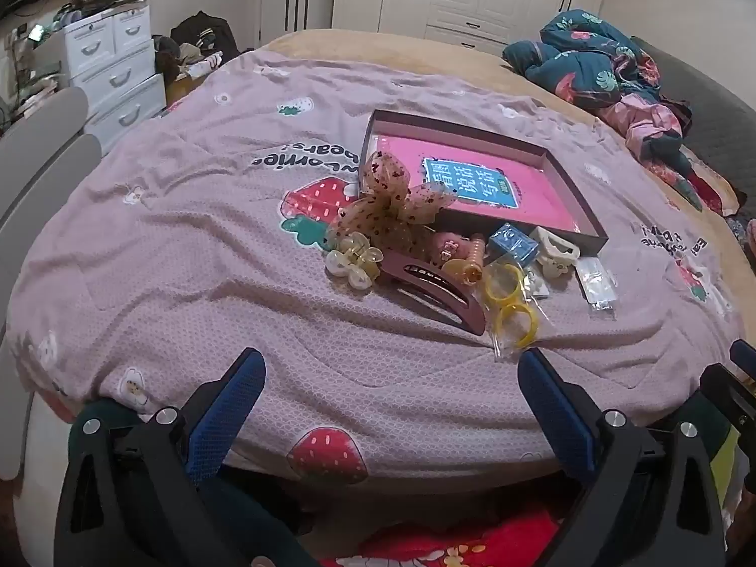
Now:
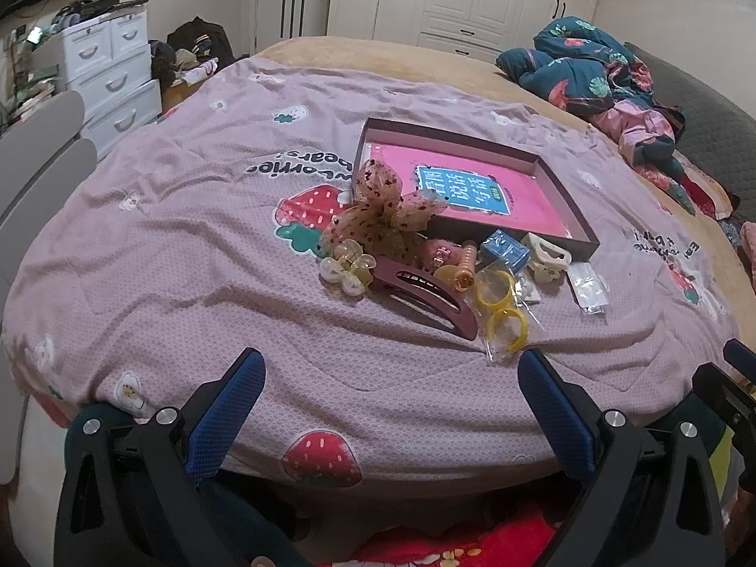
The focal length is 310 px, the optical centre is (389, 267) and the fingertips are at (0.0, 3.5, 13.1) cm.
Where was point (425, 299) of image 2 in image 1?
[433, 293]
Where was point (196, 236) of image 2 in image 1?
[200, 230]
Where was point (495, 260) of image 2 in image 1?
[503, 254]
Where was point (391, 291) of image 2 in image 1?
[399, 285]
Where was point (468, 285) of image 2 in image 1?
[476, 279]
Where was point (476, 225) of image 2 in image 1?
[484, 218]
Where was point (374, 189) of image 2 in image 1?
[382, 181]
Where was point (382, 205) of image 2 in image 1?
[389, 198]
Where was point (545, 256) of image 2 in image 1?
[553, 251]
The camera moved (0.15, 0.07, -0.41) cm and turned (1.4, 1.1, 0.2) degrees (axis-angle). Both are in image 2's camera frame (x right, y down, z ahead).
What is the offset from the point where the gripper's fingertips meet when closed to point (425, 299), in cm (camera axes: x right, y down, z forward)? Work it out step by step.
Same point in image 1: (433, 293)
Lens distortion: small
Corrected for the turn = (433, 293) rotated by (-1.4, -1.1, -0.2) degrees = (427, 300)
Parallax in x = 427 - 425 = 2 px, too small to triangulate
Depth ≈ 24.4 cm
Right of the camera = (x - centre x) * depth / focal length = (425 - 389) * 24.4 / 310 = 2.8 cm
Down from the camera = (y - centre y) * depth / focal length = (299 - 267) * 24.4 / 310 = 2.5 cm
Offset = (right, down, depth) - fingertips = (2.8, 2.5, 24.4) - (0.0, 3.5, 13.1) = (2.8, -1.0, 11.3) cm
Would the fingertips close on that exact spot? no
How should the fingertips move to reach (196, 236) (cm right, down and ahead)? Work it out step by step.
Same point in image 1: (200, 230)
Lens distortion: too large to triangulate
Depth ≈ 25.8 cm
Right of the camera ≈ -18.7 cm
Down from the camera ≈ -3.0 cm
Offset = (right, down, depth) - fingertips = (-18.7, -3.0, 25.8) - (0.0, 3.5, 13.1) = (-18.7, -6.5, 12.7) cm
Would the fingertips close on that exact spot? no
